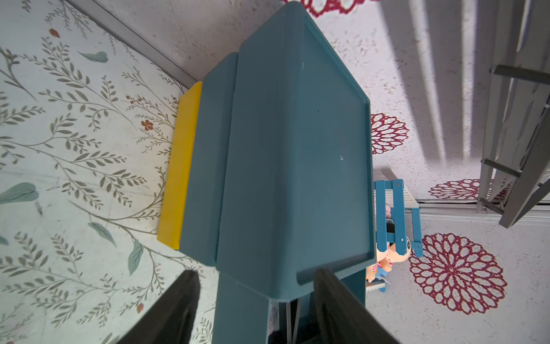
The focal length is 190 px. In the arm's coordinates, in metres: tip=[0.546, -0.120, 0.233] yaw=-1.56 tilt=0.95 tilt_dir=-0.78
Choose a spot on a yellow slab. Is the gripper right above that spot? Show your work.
Yellow slab: pixel (169, 234)
Spot straight below the gripper: (142, 231)
Offset right in the picture ≈ 0.014 m
Offset up in the picture ≈ 0.000 m
Picture right, in the arm's axes = (cos(yaw), sin(yaw)) = (cos(-1.56), sin(-1.56)) = (0.011, -1.000)
Picture up, in the arm's axes = (-sin(yaw), cos(yaw)) = (1.000, 0.011)
Move = offset right · picture right + offset up · picture up = 0.014 · (0.011, -1.000) + 0.000 · (1.000, 0.011) = (0.000, -0.014) m
New position = tip + move = (0.546, -0.120) + (0.000, -0.014) = (0.546, -0.134) m
Distance to move = √(0.000² + (-0.014)²) = 0.014 m
Lined up (within 0.02 m)? 0.014 < 0.02, so yes
